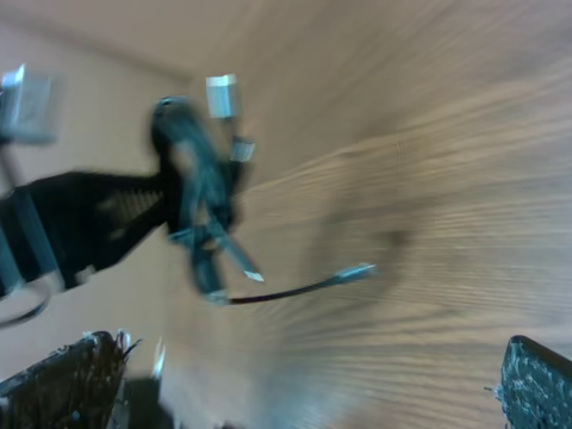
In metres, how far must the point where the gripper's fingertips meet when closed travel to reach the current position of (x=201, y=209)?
0.166

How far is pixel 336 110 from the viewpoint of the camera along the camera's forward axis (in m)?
0.438

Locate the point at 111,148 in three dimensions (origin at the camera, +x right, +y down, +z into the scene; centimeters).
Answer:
(-42.0, -16.1, 97.0)

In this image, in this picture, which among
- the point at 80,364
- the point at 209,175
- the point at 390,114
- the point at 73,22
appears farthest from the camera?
the point at 73,22

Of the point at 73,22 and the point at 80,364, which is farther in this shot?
the point at 73,22

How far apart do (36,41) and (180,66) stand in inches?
12.24

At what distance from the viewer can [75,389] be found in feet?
0.263

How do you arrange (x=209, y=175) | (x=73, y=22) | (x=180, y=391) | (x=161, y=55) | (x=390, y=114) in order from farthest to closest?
(x=161, y=55), (x=73, y=22), (x=180, y=391), (x=390, y=114), (x=209, y=175)

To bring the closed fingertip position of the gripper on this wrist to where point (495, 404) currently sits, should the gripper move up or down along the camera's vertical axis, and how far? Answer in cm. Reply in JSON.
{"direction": "down", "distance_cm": 9.1}

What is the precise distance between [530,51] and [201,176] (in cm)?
23.5

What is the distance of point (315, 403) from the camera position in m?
0.410

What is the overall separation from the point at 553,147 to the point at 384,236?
15.6 centimetres

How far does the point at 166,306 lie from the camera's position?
94.9 cm

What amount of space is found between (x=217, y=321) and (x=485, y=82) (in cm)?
54.7

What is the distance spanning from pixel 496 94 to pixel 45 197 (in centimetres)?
30.7

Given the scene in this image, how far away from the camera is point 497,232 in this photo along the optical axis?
0.840 ft

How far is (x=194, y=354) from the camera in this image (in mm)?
740

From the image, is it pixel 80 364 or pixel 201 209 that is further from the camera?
pixel 201 209

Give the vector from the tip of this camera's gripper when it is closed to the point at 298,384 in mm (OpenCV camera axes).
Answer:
(8, 159, 345)

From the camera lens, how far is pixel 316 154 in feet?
1.516

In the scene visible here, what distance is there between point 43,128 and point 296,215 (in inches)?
11.60

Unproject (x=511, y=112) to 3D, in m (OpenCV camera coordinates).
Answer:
(0.158, -0.071, 0.256)

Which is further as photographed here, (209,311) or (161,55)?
(161,55)

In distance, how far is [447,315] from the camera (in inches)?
11.13

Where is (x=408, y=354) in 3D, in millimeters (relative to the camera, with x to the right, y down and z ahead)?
(101, 115, 311)

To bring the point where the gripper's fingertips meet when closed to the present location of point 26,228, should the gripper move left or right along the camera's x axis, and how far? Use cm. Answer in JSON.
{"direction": "left", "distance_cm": 16.0}

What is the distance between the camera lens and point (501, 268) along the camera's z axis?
9.87 inches
